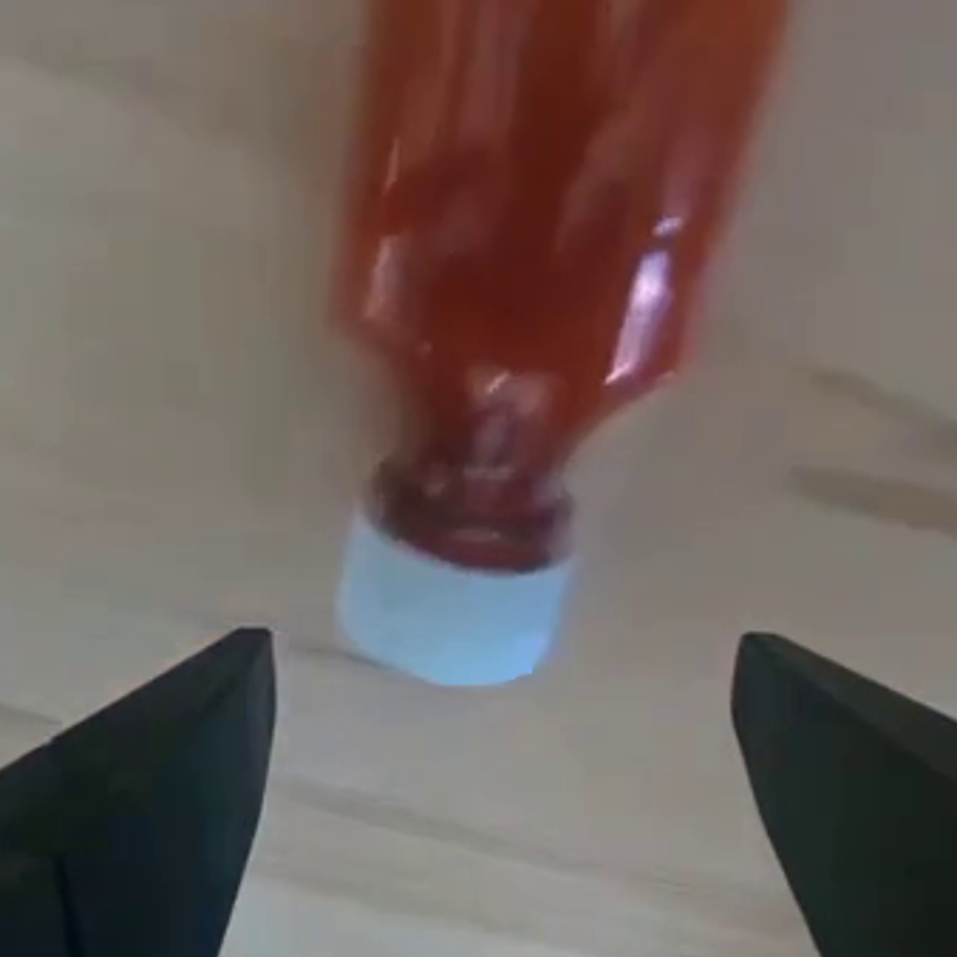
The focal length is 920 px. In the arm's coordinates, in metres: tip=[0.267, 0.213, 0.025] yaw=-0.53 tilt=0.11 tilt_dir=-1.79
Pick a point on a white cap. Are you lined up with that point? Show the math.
White cap: at (454, 624)
Spot straight below the gripper: (507, 644)
Gap right in the image ≈ -0.006 m
Gap up in the image ≈ 0.003 m
Image right, in the arm's axes = (cos(yaw), sin(yaw)) = (cos(-0.53), sin(-0.53)) = (0.863, -0.506)
Image up, in the arm's axes = (-sin(yaw), cos(yaw)) = (0.506, 0.863)
Move = gap right × image right + gap up × image up = -0.006 × (0.863, -0.506) + 0.003 × (0.506, 0.863) = (-0.004, 0.006) m
Goal = tip + move = (0.267, 0.213) + (-0.004, 0.006) = (0.263, 0.219) m
Length of the move = √((-0.004)² + 0.006²) = 0.007 m
Lined up (within 0.02 m)? 0.007 < 0.02, so yes
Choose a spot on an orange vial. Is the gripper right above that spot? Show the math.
Orange vial: at (559, 111)
Spot straight below the gripper: (507, 644)
Gap right in the image ≈ 0.003 m
Gap up in the image ≈ 0.061 m
Image right, in the arm's axes = (cos(yaw), sin(yaw)) = (cos(-0.53), sin(-0.53)) = (0.863, -0.506)
Image up, in the arm's axes = (-sin(yaw), cos(yaw)) = (0.506, 0.863)
Move = gap right × image right + gap up × image up = 0.003 × (0.863, -0.506) + 0.061 × (0.506, 0.863) = (0.033, 0.051) m
Goal = tip + move = (0.267, 0.213) + (0.033, 0.051) = (0.300, 0.264) m
Length of the move = √(0.033² + 0.051²) = 0.061 m
Lined up (within 0.02 m)? 0.061 ≥ 0.02, so no
